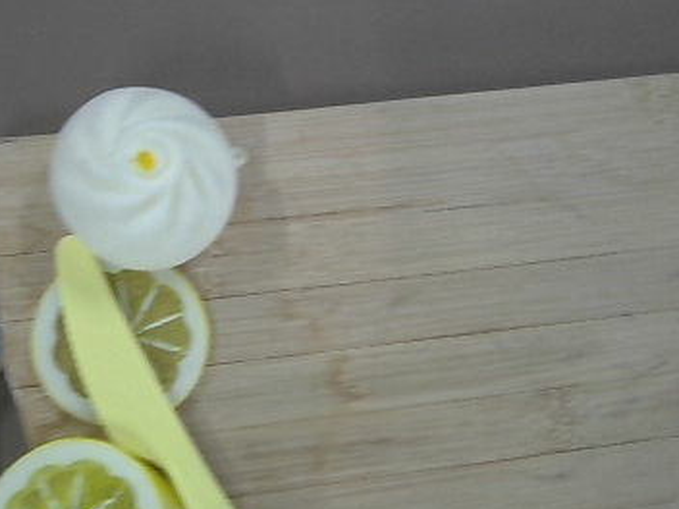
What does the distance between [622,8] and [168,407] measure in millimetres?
234

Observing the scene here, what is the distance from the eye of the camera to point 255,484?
1.002 feet

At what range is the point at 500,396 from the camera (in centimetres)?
32.7

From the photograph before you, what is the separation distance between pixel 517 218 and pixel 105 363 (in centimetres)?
15.6

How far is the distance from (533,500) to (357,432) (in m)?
0.067

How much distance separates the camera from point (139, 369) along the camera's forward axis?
0.291 m

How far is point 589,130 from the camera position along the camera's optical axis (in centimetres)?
34.3

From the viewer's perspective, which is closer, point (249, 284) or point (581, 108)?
point (249, 284)

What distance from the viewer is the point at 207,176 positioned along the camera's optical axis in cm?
27.6

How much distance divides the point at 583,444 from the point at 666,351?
4.6 cm

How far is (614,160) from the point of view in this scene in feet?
1.129

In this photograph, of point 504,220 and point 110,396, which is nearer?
point 110,396

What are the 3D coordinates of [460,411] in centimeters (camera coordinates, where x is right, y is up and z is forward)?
(4.2, -5.5, 32.3)

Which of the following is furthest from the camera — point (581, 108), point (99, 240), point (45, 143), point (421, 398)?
point (581, 108)

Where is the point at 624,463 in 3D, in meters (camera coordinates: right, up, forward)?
(0.100, -0.074, 0.334)

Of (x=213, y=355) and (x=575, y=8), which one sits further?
(x=575, y=8)

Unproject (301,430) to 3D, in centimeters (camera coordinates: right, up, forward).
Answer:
(-1.3, -6.1, 31.0)

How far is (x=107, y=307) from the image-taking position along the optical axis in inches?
11.45

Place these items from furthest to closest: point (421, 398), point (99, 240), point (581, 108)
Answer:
point (581, 108) → point (421, 398) → point (99, 240)

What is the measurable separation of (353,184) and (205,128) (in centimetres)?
6.4

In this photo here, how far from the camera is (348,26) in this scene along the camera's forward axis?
0.342 m

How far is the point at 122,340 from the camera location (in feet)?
0.954
